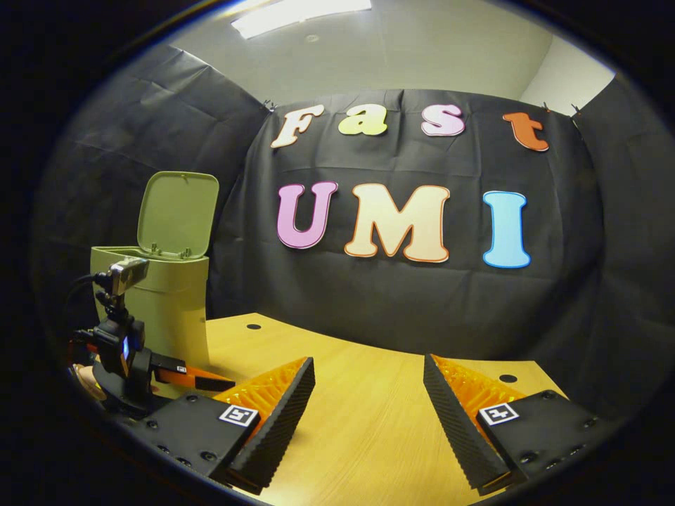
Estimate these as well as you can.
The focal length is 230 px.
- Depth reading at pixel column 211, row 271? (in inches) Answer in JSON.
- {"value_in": 40.5}
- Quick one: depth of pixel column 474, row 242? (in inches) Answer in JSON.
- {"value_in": 24.1}
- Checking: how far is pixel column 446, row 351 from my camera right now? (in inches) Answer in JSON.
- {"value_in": 23.5}
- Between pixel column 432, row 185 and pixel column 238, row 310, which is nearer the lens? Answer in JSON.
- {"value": "pixel column 432, row 185"}
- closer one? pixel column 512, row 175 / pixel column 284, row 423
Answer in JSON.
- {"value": "pixel column 284, row 423"}
